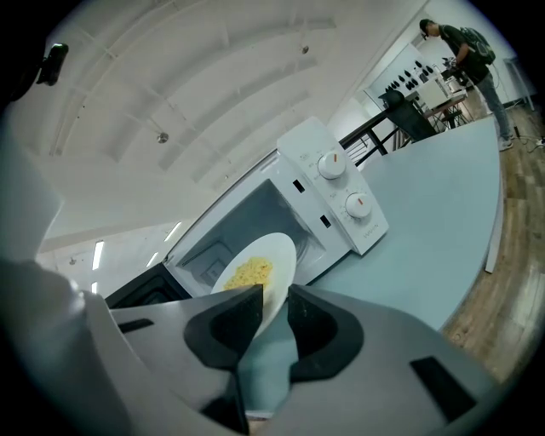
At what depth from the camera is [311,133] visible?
17.3cm

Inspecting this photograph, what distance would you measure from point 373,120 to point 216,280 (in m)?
1.669

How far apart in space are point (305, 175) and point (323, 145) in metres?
0.056

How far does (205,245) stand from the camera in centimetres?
36.8

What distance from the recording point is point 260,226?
0.501 metres

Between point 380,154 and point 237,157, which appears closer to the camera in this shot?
point 380,154

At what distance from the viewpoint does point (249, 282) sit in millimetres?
143

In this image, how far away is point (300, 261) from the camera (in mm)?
272

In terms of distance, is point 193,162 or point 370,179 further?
point 193,162

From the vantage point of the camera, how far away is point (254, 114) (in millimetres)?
3246

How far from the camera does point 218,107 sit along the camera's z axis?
2.394 metres

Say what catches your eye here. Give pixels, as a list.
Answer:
- plate (283, 261)

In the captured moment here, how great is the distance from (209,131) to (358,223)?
399.7cm

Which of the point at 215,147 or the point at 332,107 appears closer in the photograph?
the point at 215,147

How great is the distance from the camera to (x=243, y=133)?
3626 millimetres

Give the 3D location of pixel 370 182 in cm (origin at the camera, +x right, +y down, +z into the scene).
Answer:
(43.0, -16.8, 48.8)

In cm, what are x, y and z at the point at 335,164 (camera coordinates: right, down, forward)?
(8.8, -8.0, 16.7)

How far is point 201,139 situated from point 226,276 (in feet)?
13.040
